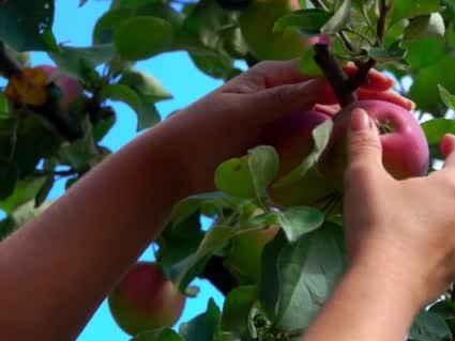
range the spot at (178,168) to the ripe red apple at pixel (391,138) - 21.9 cm
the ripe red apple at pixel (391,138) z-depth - 97.4 cm
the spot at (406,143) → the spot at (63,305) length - 29.5 cm
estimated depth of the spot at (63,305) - 107.5 cm
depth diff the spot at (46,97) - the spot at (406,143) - 52.2 cm
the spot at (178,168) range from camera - 112.2 cm
